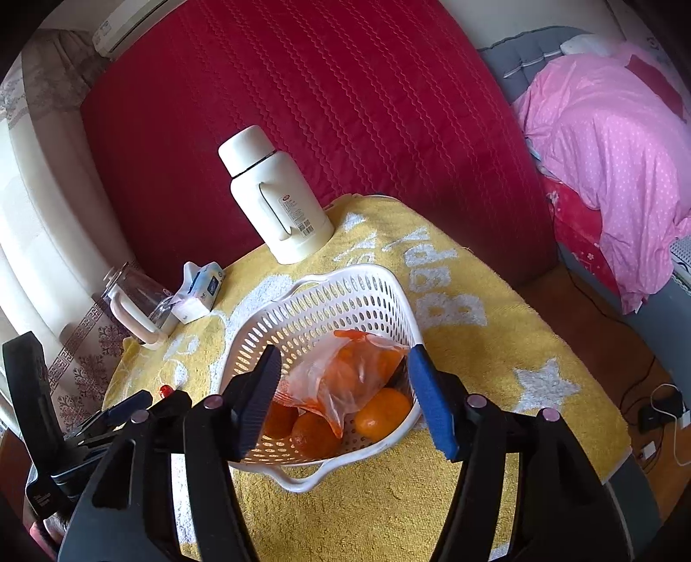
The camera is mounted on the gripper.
Query: Straight-line distance, pixel [395, 345] to pixel [351, 407] in mm?
Result: They're about 53 mm apart.
Query: Straight-line distance, pixel [520, 116] to pixel [318, 185] in mm?
Result: They're about 993 mm apart.
Query: Straight-line distance, pixel [288, 114] to pixel [189, 306] in mm?
Result: They're about 741 mm apart.
